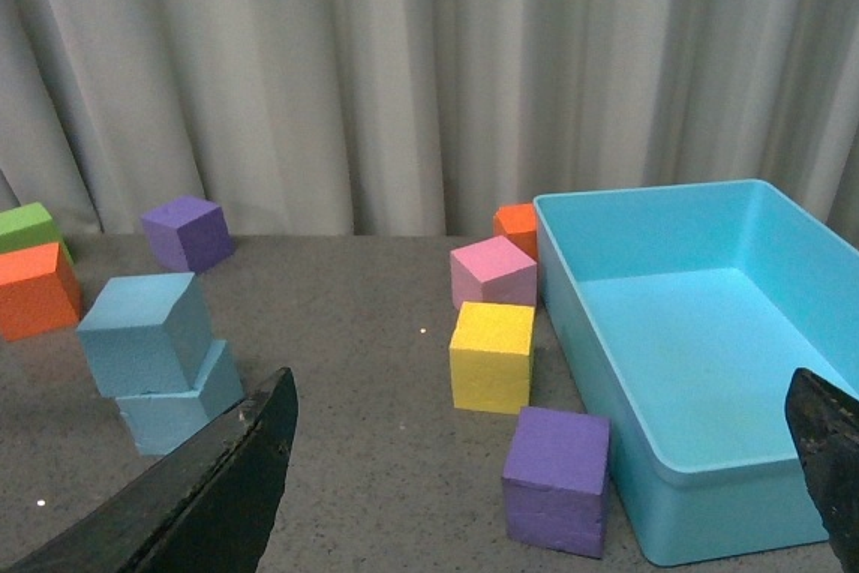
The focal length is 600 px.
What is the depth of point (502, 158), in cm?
69.2
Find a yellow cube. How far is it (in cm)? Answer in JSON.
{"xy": [490, 347], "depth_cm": 43.7}
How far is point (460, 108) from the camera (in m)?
0.684
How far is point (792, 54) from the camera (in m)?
0.610
